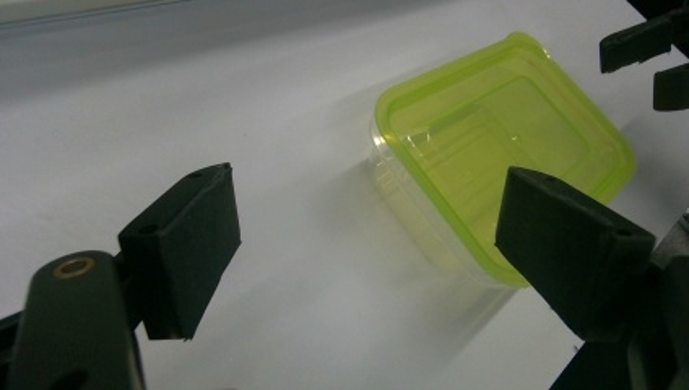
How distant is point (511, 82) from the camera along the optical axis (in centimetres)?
22.3

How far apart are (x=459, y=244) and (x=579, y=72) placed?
280 millimetres

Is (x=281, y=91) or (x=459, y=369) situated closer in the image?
(x=459, y=369)

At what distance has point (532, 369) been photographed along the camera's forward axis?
19.0cm

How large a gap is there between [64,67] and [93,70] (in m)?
0.013

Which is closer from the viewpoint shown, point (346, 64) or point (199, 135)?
point (199, 135)

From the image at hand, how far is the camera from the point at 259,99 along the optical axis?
207 millimetres

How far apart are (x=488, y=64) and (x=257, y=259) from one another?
6.86 inches

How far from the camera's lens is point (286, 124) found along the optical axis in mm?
206

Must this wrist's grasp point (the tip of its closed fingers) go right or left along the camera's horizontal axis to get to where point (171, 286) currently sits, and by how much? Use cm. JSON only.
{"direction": "left", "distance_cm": 4.1}

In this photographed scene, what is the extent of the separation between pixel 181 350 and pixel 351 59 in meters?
0.201

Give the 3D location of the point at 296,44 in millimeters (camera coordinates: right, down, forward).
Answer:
(-32, -100, 234)

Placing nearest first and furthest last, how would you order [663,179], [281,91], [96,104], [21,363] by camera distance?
[21,363]
[96,104]
[281,91]
[663,179]

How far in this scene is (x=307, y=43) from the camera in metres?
0.238

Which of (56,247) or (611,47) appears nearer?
(56,247)

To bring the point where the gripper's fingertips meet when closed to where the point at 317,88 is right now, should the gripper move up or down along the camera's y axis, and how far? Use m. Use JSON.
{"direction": "up", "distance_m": 0.063}

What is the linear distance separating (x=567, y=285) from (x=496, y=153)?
0.181 metres

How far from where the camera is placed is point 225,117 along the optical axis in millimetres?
195

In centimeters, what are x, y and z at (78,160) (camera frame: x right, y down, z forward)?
(-12.3, -1.6, 16.1)

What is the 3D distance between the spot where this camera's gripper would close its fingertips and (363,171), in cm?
10.2

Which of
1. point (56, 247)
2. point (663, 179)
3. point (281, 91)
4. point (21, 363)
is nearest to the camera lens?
point (21, 363)

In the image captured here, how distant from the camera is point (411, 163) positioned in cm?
16.2

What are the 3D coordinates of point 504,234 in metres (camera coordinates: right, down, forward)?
(0.046, 0.011, 0.100)

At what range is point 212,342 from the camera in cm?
14.8

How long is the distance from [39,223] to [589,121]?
0.963 ft

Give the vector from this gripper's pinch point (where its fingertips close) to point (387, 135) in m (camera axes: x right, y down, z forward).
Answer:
(0.015, -0.023, 0.054)

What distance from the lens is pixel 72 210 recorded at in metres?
0.152
